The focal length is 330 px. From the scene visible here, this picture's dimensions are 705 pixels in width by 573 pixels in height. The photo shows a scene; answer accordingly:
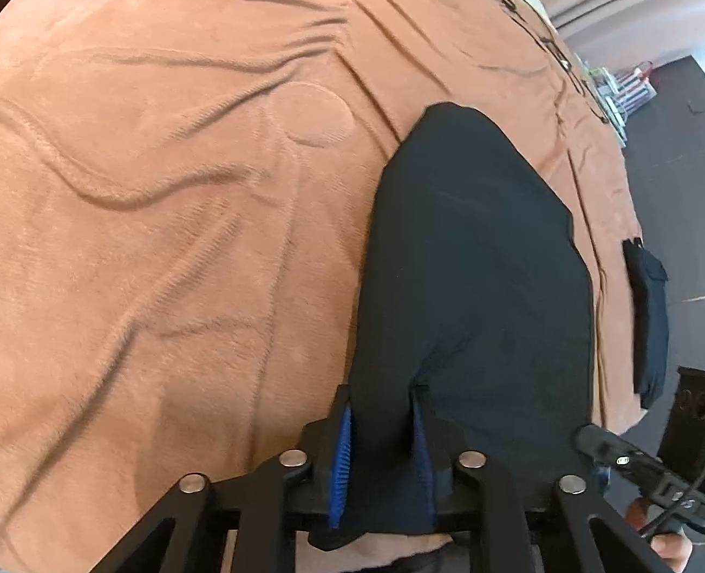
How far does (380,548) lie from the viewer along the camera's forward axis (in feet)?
0.42

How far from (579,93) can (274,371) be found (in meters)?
0.77

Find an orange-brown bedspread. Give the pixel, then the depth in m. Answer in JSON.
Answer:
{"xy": [161, 202], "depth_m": 0.121}

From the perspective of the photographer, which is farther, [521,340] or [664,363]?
[664,363]

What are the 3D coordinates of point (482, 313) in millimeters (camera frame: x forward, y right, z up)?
(172, 70, -14)

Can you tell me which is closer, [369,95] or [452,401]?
[452,401]

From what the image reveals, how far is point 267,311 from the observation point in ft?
0.44

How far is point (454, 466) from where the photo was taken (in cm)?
6.8

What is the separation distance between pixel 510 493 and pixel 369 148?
18.4 centimetres

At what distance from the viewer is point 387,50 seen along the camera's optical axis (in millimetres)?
227

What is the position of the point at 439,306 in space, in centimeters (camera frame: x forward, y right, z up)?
(15.1, 4.0, -0.9)

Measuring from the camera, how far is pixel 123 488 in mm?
82

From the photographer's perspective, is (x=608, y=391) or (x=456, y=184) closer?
(x=456, y=184)

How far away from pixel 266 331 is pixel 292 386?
2.5 centimetres

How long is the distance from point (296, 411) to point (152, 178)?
11.7 centimetres

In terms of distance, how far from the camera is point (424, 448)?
0.256ft

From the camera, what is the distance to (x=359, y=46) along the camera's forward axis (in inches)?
8.29

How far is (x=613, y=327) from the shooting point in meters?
0.35
